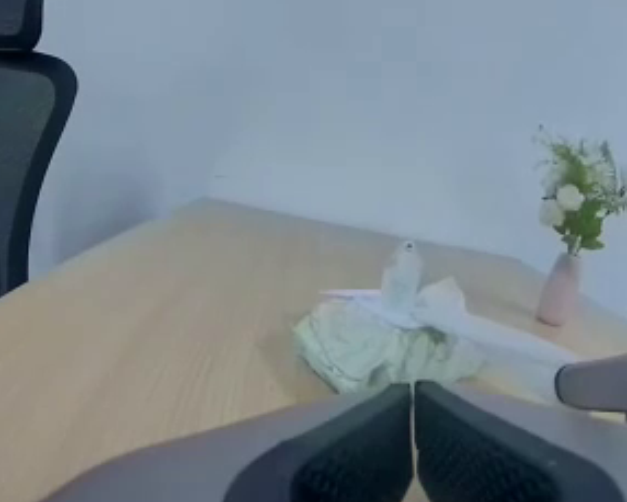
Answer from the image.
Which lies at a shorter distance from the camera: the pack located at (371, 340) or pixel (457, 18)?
the pack located at (371, 340)
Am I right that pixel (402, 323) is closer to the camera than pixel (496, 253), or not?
yes
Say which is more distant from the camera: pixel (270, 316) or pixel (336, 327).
pixel (270, 316)
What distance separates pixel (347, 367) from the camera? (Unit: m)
0.233 m
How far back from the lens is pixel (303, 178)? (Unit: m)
0.916 m
